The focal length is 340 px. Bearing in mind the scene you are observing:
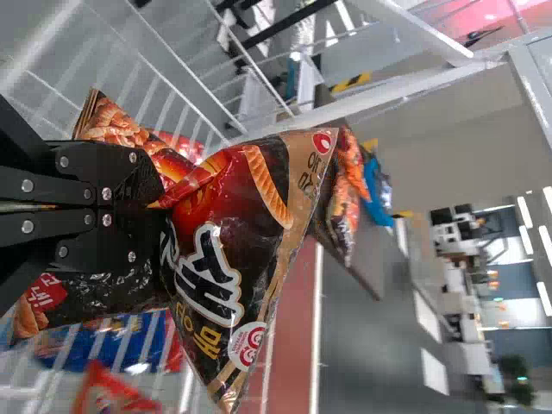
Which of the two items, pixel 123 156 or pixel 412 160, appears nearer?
pixel 123 156

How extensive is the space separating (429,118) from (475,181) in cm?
52.2

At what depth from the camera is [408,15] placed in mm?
326

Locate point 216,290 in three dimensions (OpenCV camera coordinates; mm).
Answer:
(-27, 37, 145)

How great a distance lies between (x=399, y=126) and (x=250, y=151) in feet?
6.18

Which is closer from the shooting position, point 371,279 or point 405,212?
point 371,279

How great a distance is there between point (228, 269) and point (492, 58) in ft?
1.17

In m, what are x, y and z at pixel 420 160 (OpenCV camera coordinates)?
(0.804, -0.254, 1.940)

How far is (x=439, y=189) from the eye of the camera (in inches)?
82.09

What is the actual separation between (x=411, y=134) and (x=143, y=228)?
1878mm

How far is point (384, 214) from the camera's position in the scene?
5.405 ft

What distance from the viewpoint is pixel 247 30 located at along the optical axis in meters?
2.59

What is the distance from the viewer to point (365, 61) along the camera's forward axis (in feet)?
7.50

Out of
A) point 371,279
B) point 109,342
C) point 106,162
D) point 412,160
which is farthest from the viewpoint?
point 412,160

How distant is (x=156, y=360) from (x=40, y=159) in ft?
0.94

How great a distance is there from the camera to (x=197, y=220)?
144mm

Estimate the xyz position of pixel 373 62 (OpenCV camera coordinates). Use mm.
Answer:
(616, -946, 2238)

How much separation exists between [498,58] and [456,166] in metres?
1.76

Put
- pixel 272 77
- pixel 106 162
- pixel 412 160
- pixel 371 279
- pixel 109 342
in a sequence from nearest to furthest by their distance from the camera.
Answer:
pixel 106 162, pixel 109 342, pixel 371 279, pixel 412 160, pixel 272 77

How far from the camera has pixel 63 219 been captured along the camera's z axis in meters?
0.11

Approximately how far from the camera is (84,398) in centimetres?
23.1

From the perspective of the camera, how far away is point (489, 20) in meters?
1.75

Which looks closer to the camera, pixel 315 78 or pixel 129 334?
pixel 129 334
